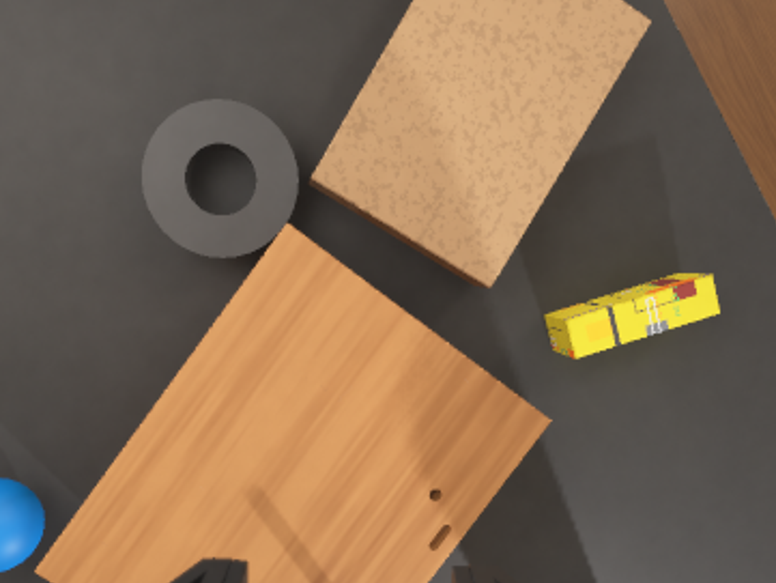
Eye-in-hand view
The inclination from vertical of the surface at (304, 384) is 90°.
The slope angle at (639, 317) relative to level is 0°.
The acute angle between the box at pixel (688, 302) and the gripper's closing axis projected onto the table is 18°.
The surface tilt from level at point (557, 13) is 0°.
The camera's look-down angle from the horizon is 80°.
